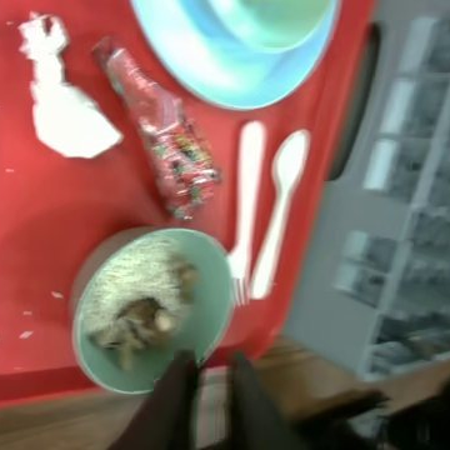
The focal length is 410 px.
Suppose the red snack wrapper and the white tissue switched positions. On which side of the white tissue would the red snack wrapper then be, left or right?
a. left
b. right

a

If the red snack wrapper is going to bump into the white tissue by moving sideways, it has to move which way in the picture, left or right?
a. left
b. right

a

